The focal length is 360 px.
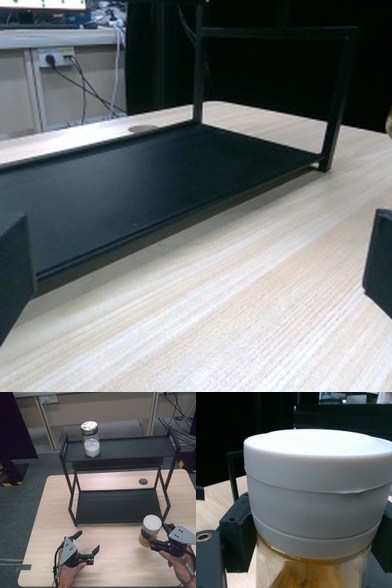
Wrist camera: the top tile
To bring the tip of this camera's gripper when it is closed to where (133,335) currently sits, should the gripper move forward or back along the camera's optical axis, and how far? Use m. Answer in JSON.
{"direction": "forward", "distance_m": 0.079}

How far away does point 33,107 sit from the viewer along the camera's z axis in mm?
1572

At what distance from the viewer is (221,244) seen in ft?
0.917

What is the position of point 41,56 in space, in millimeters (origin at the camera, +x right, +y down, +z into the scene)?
(-689, -623, 1528)

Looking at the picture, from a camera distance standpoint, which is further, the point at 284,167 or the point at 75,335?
the point at 284,167

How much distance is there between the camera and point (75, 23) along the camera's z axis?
1902 mm

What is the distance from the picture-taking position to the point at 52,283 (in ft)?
0.745

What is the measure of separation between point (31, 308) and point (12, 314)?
0.146 metres

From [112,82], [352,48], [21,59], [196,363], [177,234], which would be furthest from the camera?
[112,82]

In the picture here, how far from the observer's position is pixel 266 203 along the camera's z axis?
34.5 centimetres

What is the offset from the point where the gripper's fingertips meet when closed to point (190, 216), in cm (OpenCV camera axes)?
(-0.6, 0.9, 17.6)

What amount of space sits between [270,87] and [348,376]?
1241 millimetres

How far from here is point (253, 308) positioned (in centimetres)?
21.8

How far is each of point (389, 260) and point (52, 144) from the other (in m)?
0.470

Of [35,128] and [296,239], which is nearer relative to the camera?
[296,239]

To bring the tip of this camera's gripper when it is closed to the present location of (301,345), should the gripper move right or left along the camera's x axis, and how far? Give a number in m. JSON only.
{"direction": "right", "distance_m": 0.055}

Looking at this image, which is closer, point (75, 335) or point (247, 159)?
point (75, 335)

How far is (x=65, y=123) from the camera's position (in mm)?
1716

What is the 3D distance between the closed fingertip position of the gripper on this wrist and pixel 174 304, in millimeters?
120

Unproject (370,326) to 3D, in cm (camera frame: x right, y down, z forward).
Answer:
(9.9, 7.4, 20.9)

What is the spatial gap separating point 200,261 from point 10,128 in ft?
5.175

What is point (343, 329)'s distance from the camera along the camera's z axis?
20.6 centimetres

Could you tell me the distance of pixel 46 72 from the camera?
1570 mm

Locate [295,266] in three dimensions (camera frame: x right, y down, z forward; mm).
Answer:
(69, 50, 257)

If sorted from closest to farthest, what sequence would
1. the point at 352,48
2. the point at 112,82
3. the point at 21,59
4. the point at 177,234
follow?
the point at 177,234 < the point at 352,48 < the point at 21,59 < the point at 112,82

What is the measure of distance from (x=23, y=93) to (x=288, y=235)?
158.0 cm

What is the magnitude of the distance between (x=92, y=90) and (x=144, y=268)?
5.527ft
